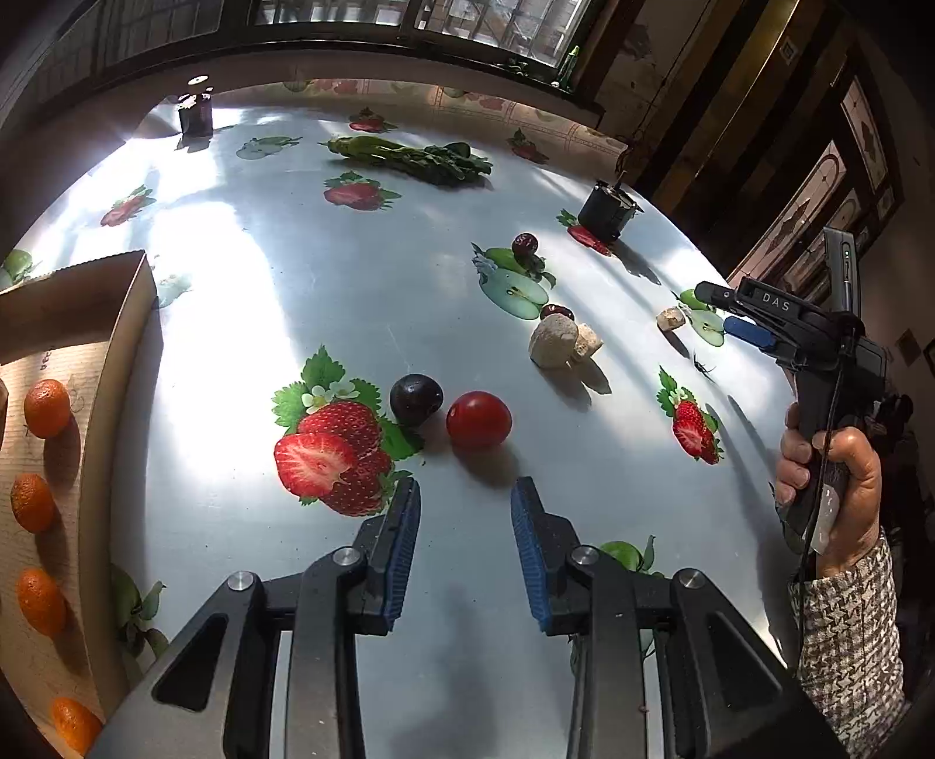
To grasp the round red tomato, the gripper must open about 3.2 cm.
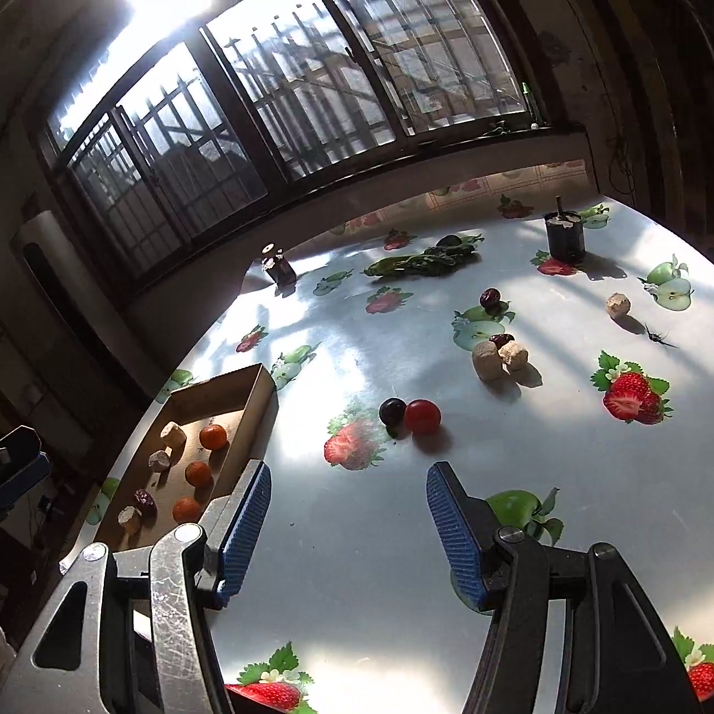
To grasp the red cherry tomato, the gripper must open about 3.1 cm.
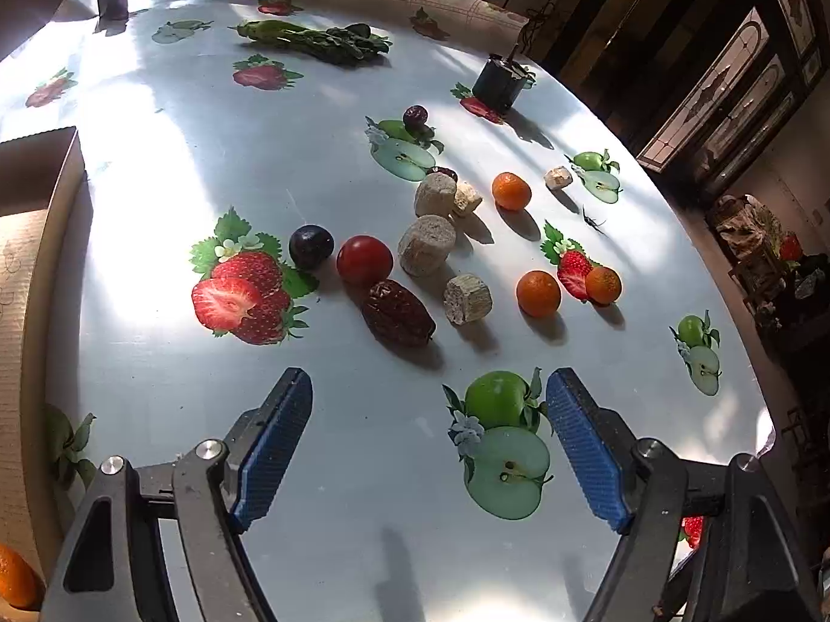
To grasp the beige corn-like chunk @ (466,294), the gripper must open about 2.9 cm.
